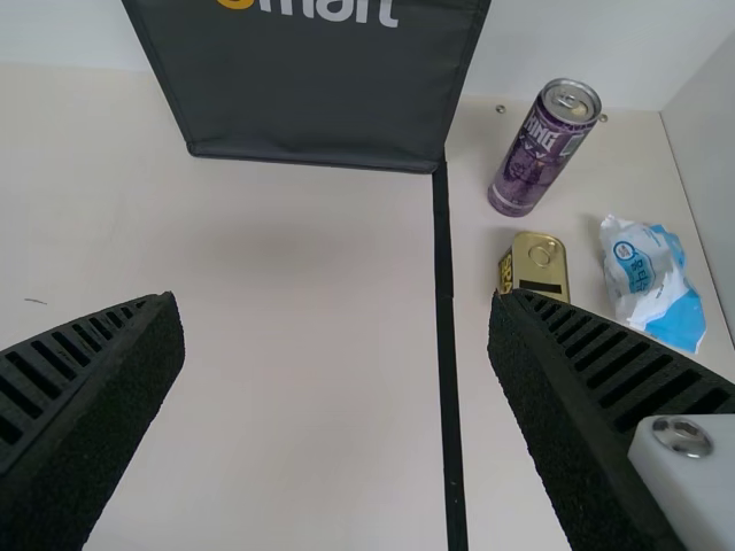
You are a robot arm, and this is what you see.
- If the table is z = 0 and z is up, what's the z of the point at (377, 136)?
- about 5.1 centimeters
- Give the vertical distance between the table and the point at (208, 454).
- about 0.0 centimeters
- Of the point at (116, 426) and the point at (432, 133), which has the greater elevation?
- the point at (116, 426)
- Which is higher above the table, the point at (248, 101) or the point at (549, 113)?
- the point at (549, 113)
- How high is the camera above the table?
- about 43.1 centimeters
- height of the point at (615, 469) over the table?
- about 36.7 centimeters
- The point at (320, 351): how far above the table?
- about 0.0 centimeters
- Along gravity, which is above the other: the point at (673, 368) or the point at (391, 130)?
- the point at (673, 368)
